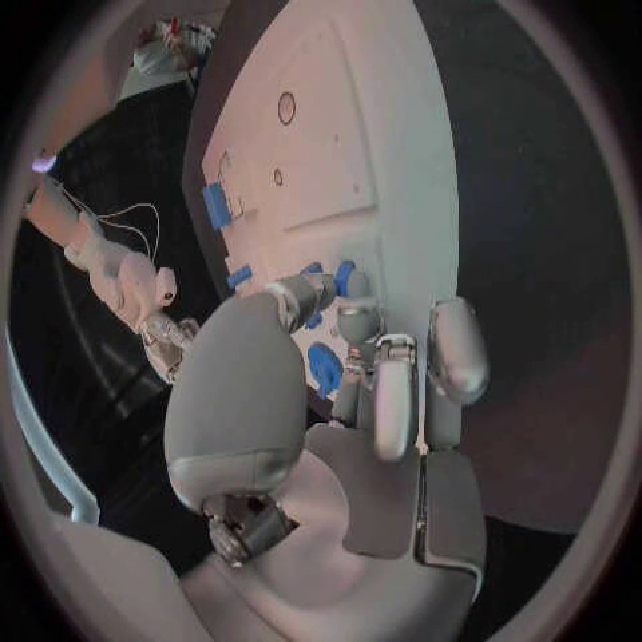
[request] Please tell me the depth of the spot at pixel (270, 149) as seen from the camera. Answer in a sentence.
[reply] The estimated depth of the spot at pixel (270, 149) from the camera is 14 cm.
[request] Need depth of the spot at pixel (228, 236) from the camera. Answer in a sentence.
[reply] The spot at pixel (228, 236) has a depth from the camera of 30 cm.
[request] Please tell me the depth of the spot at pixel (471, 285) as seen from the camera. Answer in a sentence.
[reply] The spot at pixel (471, 285) appears at a camera distance of 9 cm.
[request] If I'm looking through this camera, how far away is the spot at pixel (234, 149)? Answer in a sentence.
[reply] Seen from the camera, the spot at pixel (234, 149) lies at a depth of 16 cm.
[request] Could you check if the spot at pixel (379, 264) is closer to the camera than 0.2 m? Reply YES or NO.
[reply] YES.
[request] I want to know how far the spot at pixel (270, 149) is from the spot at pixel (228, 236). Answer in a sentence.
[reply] Between the spot at pixel (270, 149) and the spot at pixel (228, 236), the distance is 20 cm.
